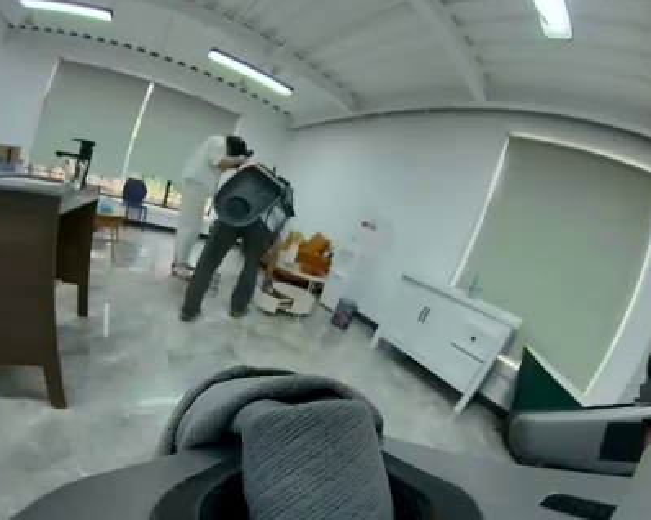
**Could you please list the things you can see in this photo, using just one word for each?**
People, desk, chair, cabinet, bin, blinds, lights, cloth, floor

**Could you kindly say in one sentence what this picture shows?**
It shows a bright room with two people standing near the back, furniture around them, and a grey textured cloth close to the camera.

**What's the depth to pixel (103, 453) (m)? No need to be exact.**
Depth: 0.5 m.

**Of pixel (399, 146) and the point seen at (447, 337), which one is farther from the camera?**
The more distant is pixel (399, 146).

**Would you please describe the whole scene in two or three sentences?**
This is a tilted, wide-angle view of a bright indoor room with white walls, a shiny tiled floor and ceiling lights. Two people stand toward the back left near a low table with orange-brown items on it, and a brown desk is at the left edge. A white cabinet stands by the wall on the right, and a folded grey cloth is in the foreground.

